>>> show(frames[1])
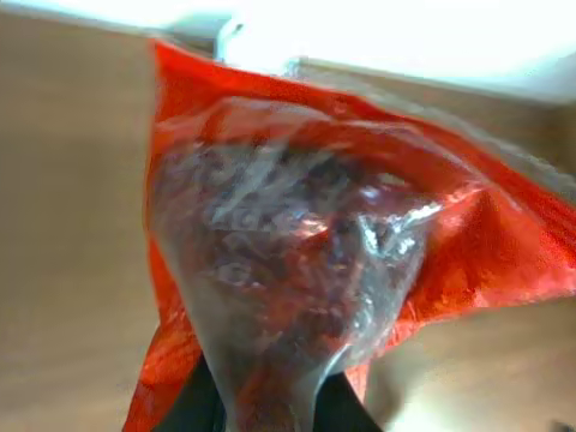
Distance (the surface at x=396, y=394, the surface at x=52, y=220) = 50 centimetres
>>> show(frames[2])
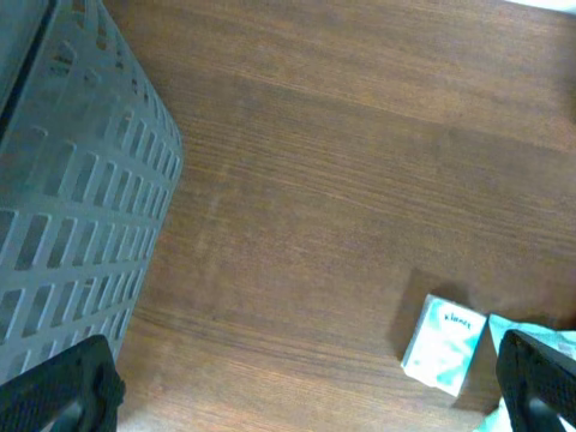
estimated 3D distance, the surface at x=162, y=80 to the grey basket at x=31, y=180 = 27 centimetres
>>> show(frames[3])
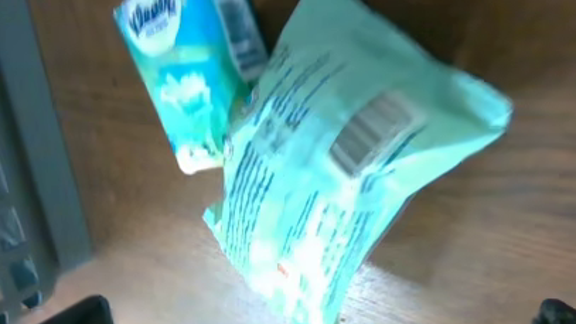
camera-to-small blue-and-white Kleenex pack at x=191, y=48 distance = 17 centimetres
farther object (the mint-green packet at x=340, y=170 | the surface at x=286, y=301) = The surface at x=286, y=301
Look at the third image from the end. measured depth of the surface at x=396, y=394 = 56 centimetres
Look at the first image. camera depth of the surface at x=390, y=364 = 56 centimetres
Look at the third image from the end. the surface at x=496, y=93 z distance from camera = 81 centimetres
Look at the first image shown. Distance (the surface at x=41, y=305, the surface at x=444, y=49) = 65 centimetres
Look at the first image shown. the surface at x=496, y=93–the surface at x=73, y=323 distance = 85 centimetres
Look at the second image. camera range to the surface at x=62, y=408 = 8 centimetres
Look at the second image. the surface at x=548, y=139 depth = 38 centimetres
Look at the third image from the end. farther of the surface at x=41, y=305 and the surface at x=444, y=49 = The surface at x=444, y=49
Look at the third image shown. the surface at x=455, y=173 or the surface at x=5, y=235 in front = The surface at x=455, y=173
